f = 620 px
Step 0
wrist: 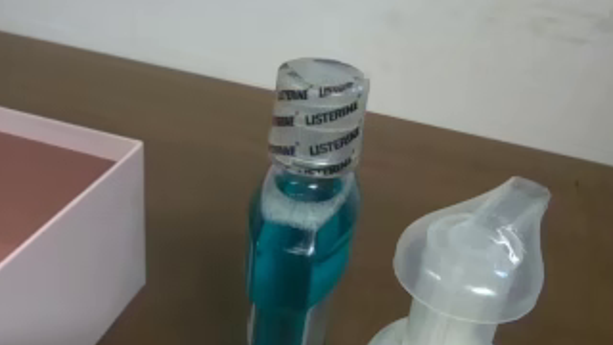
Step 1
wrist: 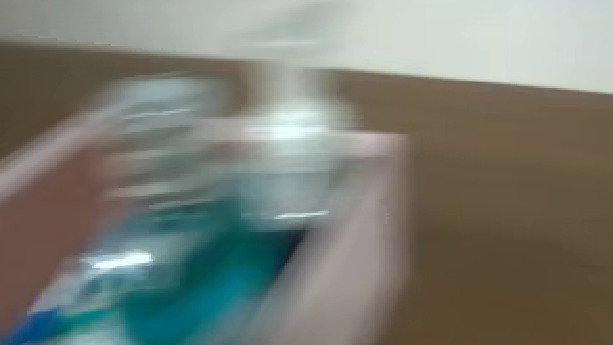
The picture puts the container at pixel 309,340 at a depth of 25.8 centimeters.
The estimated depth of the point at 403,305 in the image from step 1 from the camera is 35.2 centimeters.
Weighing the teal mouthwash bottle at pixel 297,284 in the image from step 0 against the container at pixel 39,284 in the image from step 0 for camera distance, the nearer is the teal mouthwash bottle.
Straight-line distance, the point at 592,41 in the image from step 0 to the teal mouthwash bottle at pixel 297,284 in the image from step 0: 44.5 centimeters.
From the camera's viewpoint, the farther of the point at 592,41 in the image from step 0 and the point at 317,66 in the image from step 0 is the point at 592,41 in the image from step 0.
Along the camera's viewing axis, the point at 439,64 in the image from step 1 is 63.8 centimeters out.
